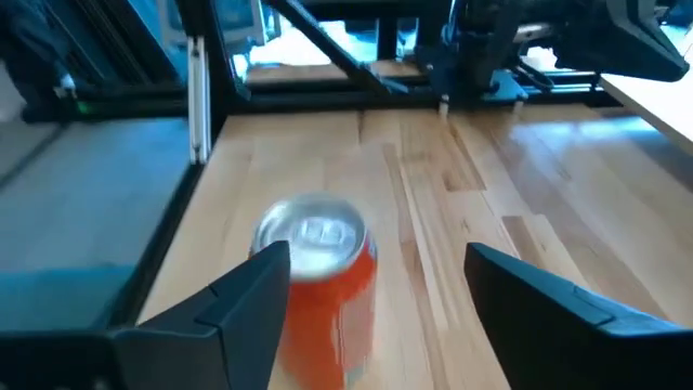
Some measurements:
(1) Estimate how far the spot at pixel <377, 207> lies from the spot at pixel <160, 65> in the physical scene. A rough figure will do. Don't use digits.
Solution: two thousand five hundred ninety-five millimetres
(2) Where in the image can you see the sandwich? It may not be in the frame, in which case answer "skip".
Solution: skip
